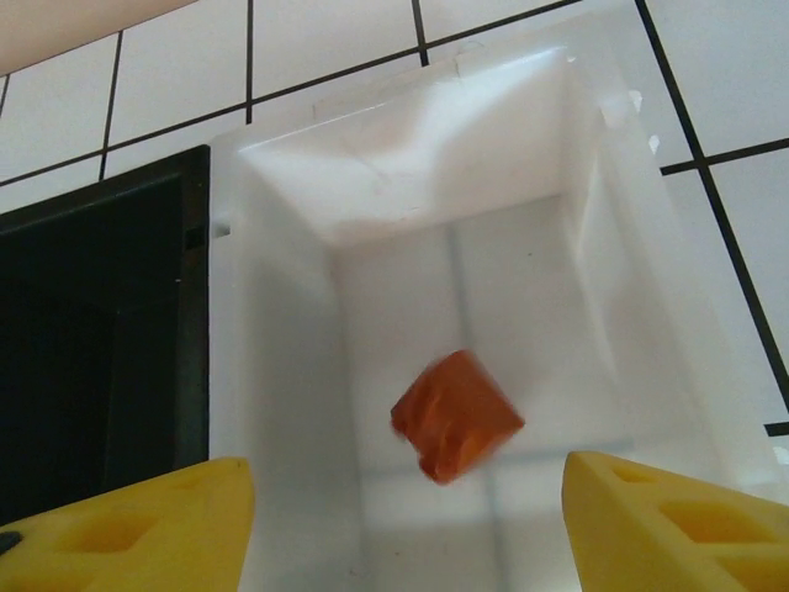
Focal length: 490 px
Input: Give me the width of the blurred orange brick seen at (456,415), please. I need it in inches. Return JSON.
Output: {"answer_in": 1.4}
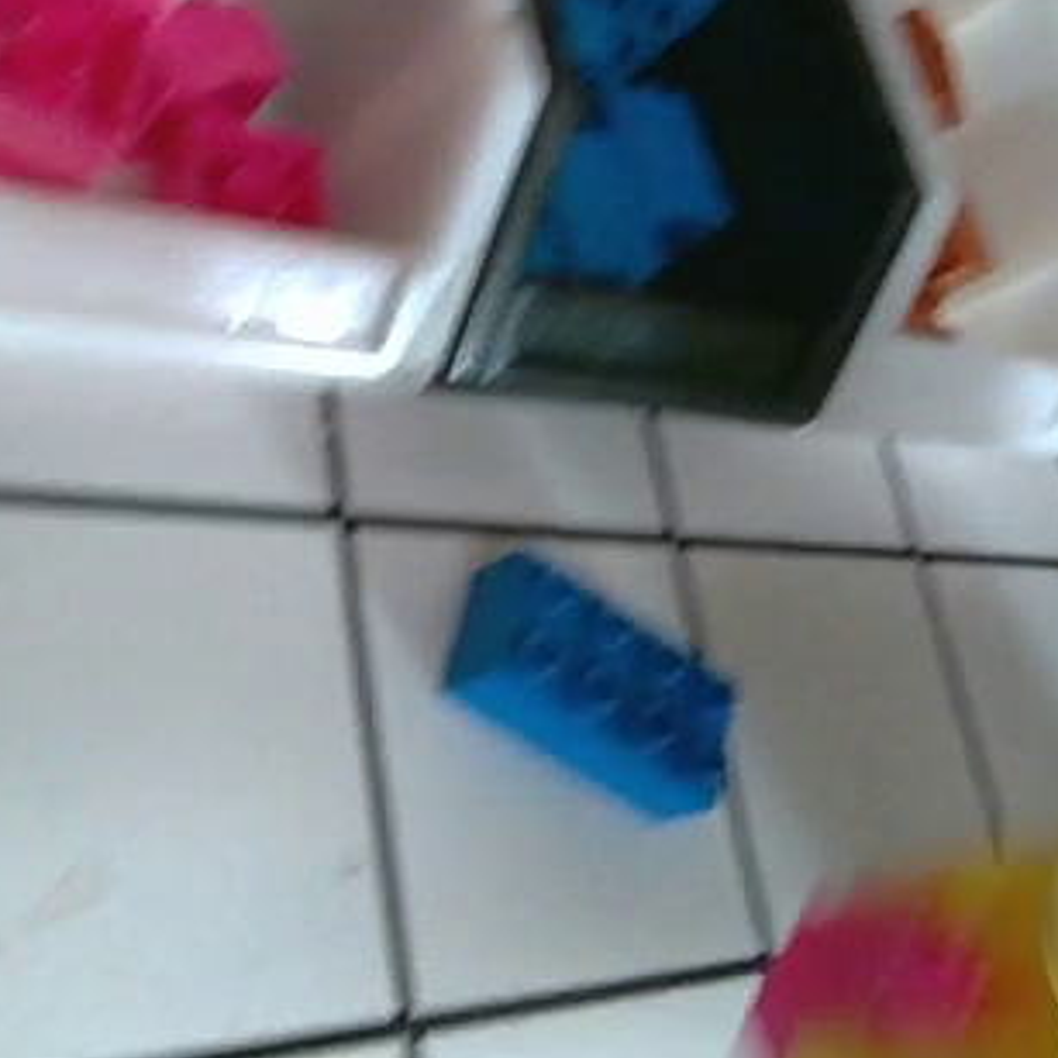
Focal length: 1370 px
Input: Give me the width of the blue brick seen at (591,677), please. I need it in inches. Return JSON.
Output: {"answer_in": 1.4}
